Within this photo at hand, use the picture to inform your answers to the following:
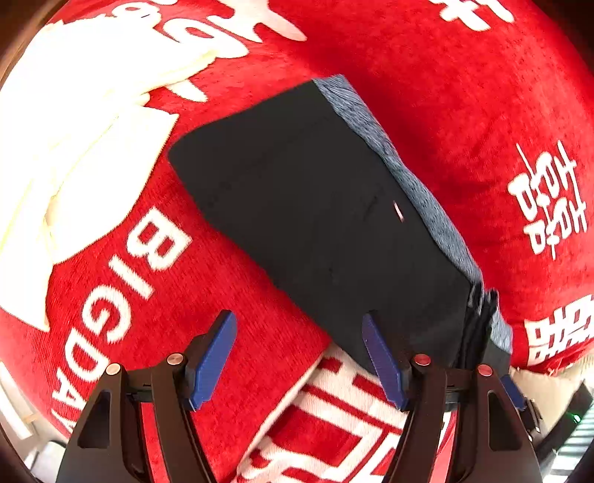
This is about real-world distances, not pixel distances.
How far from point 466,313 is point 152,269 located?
12.28 inches

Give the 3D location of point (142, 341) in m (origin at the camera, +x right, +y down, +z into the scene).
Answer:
(-0.089, 0.050, 0.102)

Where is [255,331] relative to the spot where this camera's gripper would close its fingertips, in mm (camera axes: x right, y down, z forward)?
(-27, 15, 9)

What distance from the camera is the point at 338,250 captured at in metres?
0.16

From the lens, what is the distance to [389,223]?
19.3cm

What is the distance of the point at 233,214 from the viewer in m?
0.13

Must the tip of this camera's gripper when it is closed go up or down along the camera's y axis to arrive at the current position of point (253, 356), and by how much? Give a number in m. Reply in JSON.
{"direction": "down", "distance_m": 0.033}

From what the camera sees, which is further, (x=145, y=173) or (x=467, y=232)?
(x=467, y=232)

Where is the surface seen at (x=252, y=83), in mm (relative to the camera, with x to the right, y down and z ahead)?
(-42, -154, 163)

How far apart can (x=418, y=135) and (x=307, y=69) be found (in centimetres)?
14.9

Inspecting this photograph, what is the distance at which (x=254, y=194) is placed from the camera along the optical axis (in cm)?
13.4

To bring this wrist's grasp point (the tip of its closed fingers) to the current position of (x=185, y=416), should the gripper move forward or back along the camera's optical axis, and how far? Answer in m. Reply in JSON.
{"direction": "back", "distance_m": 0.083}

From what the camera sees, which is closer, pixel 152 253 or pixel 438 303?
pixel 152 253

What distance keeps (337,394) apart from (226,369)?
0.10 meters

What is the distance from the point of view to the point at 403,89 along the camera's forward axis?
179 mm

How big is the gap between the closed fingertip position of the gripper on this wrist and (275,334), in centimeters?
3.0

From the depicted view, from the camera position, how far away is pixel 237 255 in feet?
0.45

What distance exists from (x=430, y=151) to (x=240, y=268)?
9.59 inches

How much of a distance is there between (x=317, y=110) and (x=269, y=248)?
11.6 centimetres

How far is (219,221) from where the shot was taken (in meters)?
0.12

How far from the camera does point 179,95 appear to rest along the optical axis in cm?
12.7

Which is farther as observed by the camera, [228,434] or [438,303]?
[438,303]

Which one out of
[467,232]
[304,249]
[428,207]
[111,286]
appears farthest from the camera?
[467,232]

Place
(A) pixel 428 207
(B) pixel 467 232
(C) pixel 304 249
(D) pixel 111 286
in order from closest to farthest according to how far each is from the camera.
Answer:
1. (D) pixel 111 286
2. (C) pixel 304 249
3. (A) pixel 428 207
4. (B) pixel 467 232

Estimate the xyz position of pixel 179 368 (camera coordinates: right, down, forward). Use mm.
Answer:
(-42, 41, 66)

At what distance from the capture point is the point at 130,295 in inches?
4.00

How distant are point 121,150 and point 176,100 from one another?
0.06 m
